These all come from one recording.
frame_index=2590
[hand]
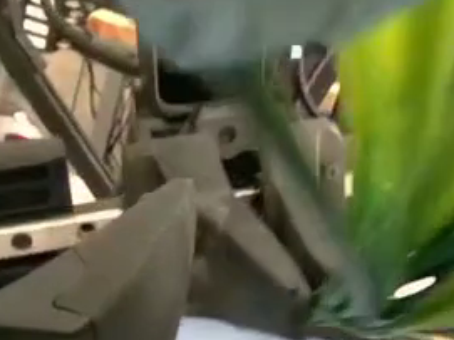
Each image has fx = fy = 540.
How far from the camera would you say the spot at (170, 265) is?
~8.9 centimeters.
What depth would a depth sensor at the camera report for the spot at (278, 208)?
~17.5 centimeters.
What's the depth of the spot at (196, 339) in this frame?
~54.2 centimeters.
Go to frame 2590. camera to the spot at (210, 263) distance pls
~15.4 centimeters.
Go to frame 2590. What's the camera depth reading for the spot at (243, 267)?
~14.2 centimeters.
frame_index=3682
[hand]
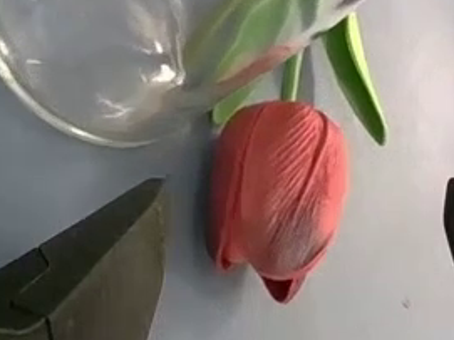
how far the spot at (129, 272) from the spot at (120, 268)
~0.4 centimeters.
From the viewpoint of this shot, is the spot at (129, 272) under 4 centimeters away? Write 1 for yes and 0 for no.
0
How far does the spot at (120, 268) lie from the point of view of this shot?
~8.1 centimeters.
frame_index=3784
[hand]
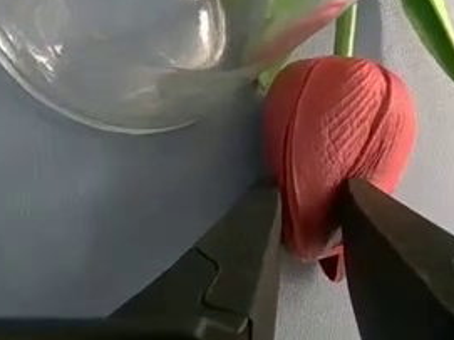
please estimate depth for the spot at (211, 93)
~12.1 centimeters.
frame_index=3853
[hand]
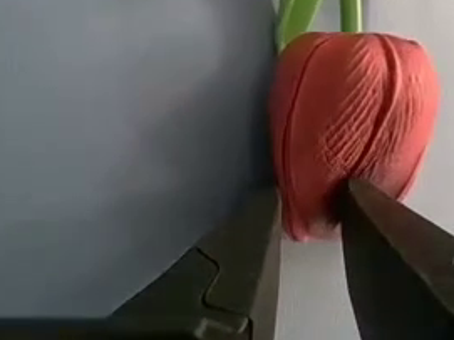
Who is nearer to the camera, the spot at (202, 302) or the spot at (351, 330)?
The spot at (202, 302).
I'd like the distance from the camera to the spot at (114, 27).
~10.0 centimeters.
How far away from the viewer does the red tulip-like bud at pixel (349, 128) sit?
~10.0 centimeters.
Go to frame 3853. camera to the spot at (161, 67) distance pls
~10.4 centimeters.
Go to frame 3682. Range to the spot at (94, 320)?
~7.4 centimeters.
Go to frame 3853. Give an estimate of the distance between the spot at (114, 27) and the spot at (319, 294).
~7.0 centimeters.
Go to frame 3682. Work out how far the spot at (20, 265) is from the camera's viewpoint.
~7.3 centimeters.
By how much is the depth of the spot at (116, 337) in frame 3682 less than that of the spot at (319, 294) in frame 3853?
3.9 centimeters.
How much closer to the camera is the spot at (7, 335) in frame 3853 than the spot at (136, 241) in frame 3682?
5.0 centimeters.
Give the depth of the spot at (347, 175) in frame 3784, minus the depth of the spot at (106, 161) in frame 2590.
-42.9 centimeters.
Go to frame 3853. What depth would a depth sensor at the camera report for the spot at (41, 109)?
~9.3 centimeters.
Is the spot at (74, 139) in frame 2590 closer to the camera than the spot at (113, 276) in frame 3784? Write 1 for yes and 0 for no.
0
